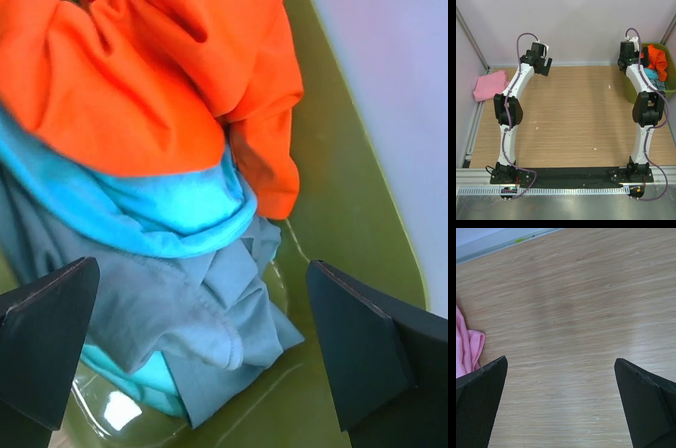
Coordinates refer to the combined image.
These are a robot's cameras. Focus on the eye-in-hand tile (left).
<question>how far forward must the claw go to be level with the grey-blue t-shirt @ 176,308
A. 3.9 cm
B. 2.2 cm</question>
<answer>B</answer>
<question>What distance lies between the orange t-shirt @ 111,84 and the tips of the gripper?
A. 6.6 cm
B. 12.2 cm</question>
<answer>B</answer>
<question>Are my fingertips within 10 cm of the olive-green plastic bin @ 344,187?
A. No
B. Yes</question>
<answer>A</answer>
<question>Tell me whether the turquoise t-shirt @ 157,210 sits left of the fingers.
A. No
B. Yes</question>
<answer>B</answer>
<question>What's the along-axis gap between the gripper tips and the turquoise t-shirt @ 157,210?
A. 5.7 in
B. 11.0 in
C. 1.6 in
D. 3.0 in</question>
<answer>D</answer>
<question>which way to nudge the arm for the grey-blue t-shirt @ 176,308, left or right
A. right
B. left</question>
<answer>B</answer>
